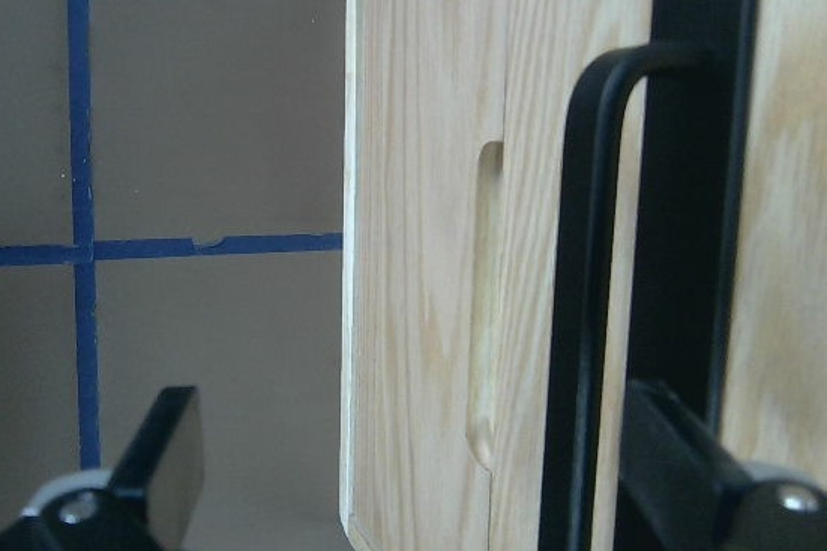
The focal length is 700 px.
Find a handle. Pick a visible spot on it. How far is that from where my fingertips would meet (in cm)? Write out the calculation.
Where the fingertips would meet: pixel (409, 407), depth ≈ 15.9 cm
Handle: pixel (695, 59), depth ≈ 16.3 cm
Forward = object depth − fingertip depth = 16.3 − 15.9 = 0.4 cm
Right of the fingertips ≈ 6.7 cm
Down from the fingertips ≈ -8.0 cm
Straight-line distance = √(forward² + right² + down²) = √(0.4² + 6.7² + (-8.0)²) = 10.4 cm
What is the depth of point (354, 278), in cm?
38.2
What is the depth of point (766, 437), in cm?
15.7
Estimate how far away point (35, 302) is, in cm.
34.3
